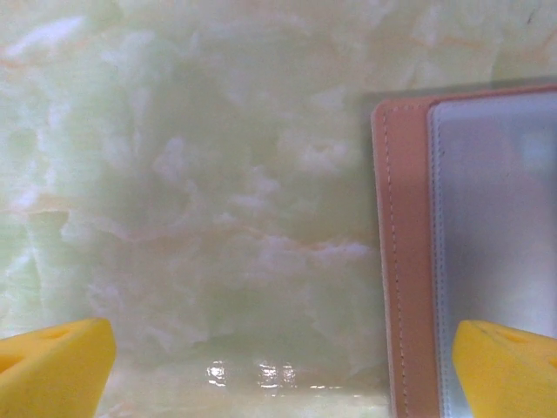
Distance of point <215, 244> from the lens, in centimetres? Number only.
11.4
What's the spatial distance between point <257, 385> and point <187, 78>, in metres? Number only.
0.105
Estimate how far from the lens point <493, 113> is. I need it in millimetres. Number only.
99
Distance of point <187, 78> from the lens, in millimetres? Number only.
113
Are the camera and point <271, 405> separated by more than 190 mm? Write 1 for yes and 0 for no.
0
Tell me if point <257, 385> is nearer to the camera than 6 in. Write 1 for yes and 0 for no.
1
